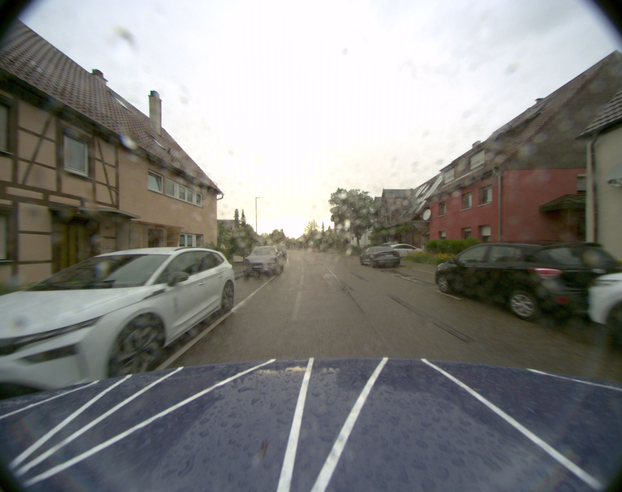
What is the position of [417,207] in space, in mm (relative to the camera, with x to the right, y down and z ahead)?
(12190, -4678, 25336)

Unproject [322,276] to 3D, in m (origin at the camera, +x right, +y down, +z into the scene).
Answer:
(0.56, 1.57, 12.04)

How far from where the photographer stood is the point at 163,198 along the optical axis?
1098 centimetres

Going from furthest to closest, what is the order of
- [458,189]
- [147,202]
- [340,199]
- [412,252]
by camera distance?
[340,199] > [412,252] > [458,189] > [147,202]

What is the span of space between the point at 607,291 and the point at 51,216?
40.3 feet

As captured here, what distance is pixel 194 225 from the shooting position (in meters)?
13.7

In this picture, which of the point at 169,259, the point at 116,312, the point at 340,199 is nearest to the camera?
the point at 116,312

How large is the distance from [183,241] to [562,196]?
21.1 meters

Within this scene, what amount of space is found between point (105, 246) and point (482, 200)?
19.4 m

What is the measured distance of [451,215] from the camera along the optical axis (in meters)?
16.8

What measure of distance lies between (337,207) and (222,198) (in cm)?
2163

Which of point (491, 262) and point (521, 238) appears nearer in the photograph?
point (491, 262)

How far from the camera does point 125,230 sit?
8.49m

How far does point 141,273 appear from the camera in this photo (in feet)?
13.5

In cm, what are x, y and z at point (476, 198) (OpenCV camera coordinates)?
(1058, -323, 1406)

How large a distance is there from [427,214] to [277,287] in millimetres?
16973

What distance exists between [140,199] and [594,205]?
1777cm

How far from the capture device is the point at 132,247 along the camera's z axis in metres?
9.22

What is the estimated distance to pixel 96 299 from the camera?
281 centimetres

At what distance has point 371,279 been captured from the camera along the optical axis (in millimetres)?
10464

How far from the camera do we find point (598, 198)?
25.6ft

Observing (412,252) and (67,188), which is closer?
(67,188)

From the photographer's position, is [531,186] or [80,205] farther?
[531,186]
